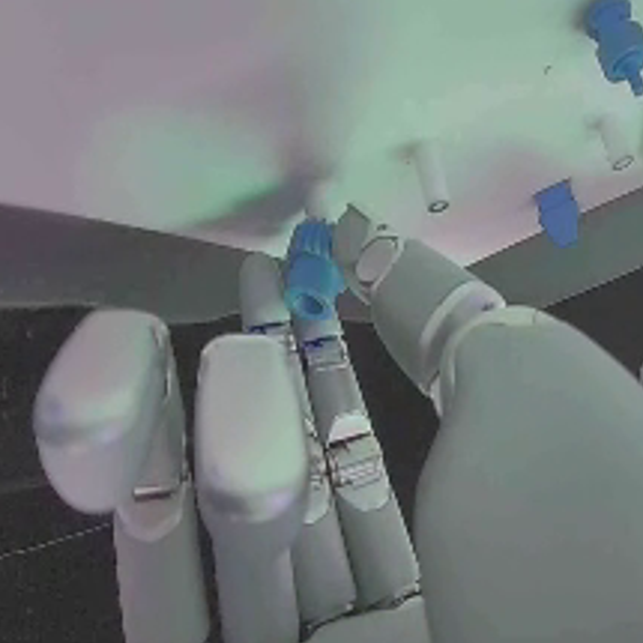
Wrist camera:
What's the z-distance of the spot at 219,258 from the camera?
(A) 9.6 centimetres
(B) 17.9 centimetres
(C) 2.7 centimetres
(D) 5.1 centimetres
(B)

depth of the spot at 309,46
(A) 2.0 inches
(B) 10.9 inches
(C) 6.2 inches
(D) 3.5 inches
(D)

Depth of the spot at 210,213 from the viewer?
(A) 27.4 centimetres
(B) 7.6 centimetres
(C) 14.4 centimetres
(C)

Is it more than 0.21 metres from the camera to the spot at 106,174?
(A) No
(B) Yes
(A)

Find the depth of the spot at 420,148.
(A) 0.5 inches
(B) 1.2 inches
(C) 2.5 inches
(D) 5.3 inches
(D)

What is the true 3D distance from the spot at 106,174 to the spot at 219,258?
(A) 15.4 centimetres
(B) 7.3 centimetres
(B)

